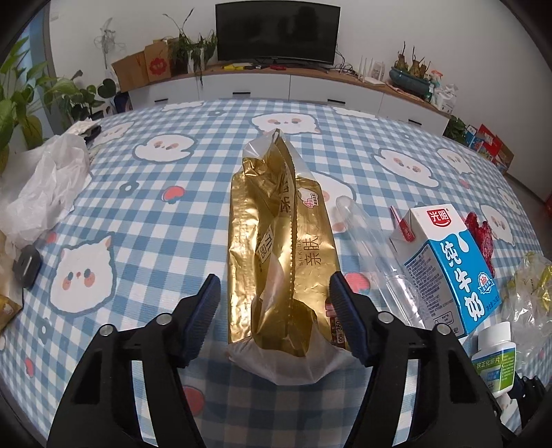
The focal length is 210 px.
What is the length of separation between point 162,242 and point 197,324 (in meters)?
0.110

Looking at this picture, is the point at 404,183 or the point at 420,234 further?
the point at 404,183

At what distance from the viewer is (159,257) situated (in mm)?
154

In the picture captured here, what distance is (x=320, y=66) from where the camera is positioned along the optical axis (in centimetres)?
106.5

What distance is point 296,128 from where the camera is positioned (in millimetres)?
284

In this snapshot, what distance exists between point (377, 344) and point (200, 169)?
8.87 inches

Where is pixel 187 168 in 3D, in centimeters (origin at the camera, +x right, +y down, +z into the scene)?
(-9.9, -6.7, 22.2)

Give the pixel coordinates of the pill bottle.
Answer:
(495, 362)

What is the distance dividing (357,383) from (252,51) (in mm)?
1463

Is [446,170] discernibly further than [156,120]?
No

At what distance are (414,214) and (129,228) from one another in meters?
0.249

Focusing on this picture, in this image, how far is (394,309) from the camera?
5.27 inches

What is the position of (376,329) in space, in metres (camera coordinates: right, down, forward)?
(0.039, 0.040, 0.068)

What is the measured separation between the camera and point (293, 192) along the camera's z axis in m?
0.087

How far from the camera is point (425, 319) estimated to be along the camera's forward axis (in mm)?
119

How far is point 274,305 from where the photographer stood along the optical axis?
0.218 feet

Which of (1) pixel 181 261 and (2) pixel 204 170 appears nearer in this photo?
(1) pixel 181 261

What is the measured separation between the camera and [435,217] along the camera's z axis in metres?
0.138
